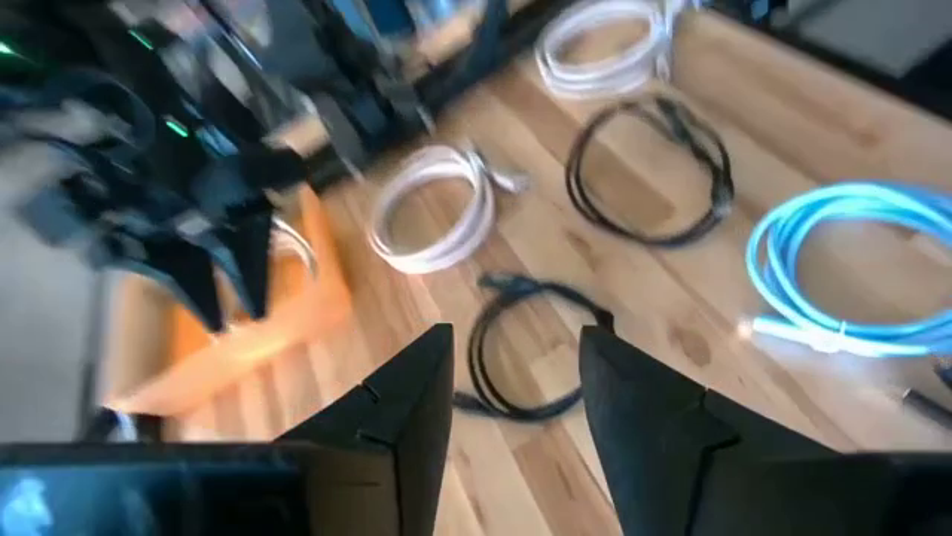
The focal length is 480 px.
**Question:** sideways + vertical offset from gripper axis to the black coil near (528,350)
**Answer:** right by 29 millimetres and down by 138 millimetres

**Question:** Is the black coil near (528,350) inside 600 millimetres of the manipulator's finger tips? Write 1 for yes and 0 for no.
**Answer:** 1

